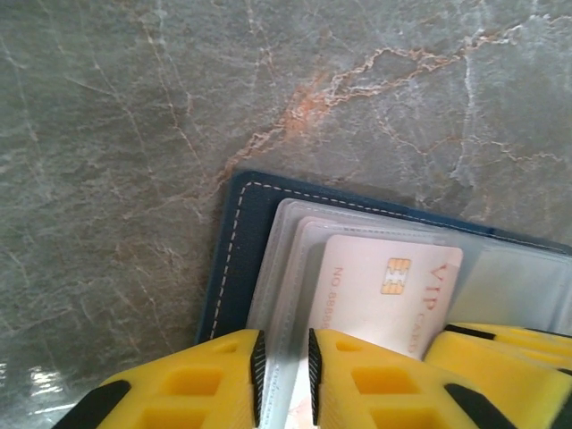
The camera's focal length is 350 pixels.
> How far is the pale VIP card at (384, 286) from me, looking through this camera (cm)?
About 10.6 cm.
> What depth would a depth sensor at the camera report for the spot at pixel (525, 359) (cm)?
About 9.2 cm.
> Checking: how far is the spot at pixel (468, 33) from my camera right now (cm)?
About 11.2 cm.
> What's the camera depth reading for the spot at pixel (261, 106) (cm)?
About 9.0 cm.
